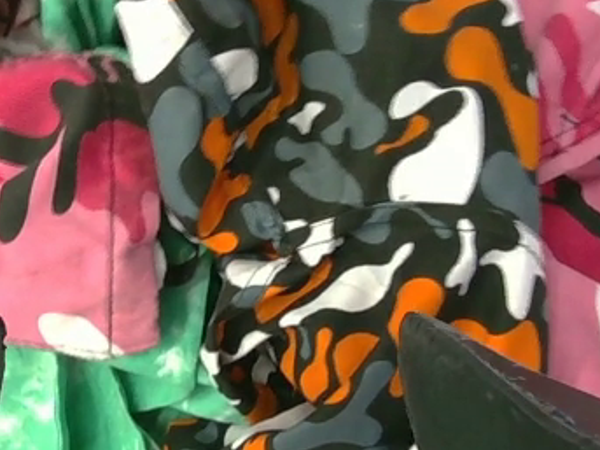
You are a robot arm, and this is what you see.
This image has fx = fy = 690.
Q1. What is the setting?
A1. It is a close-up of a pile of colorful cloth items.

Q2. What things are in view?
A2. Patterned cloth items and a dark gripper finger

Q3. If you measured from the camera, would the camouflage cloth near column 343, row 167 or the point at column 216, row 279 be closer?
A3. camouflage cloth near column 343, row 167

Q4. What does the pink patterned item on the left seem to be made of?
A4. It seems to be made of fabric.

